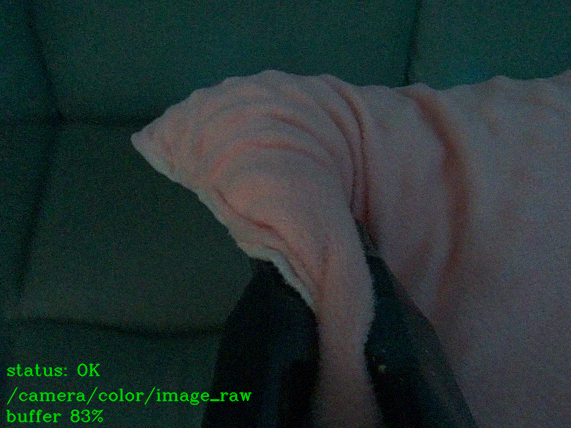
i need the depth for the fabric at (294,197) 7.1 centimetres
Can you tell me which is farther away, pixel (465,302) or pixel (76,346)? Pixel (76,346)
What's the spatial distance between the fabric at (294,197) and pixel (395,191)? 4.6 centimetres
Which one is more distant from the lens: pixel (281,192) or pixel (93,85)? Pixel (93,85)
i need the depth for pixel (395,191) 10.6 centimetres
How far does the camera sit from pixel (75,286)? 36.2 centimetres
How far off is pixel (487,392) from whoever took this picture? 6.9 centimetres
